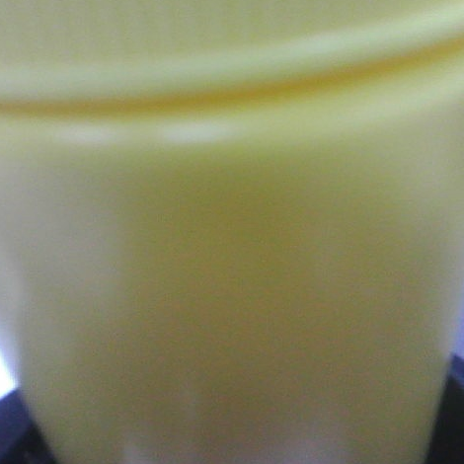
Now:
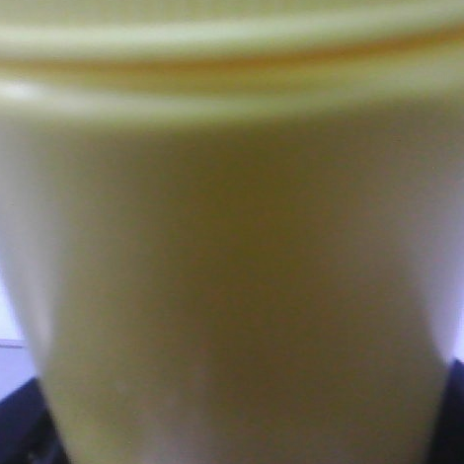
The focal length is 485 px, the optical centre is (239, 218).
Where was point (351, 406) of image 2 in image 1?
on the gripper
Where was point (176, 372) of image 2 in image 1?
on the gripper
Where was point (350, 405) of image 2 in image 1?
on the gripper
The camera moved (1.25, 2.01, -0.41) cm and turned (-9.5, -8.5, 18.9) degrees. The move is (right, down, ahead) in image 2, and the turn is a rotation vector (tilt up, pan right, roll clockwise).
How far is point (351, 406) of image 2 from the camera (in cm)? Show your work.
Match in image 1: it moves with the camera, so can't triangulate
Depth ≈ 7.6 cm
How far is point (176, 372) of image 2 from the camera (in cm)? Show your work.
Match in image 1: it moves with the camera, so can't triangulate
Depth ≈ 8.7 cm
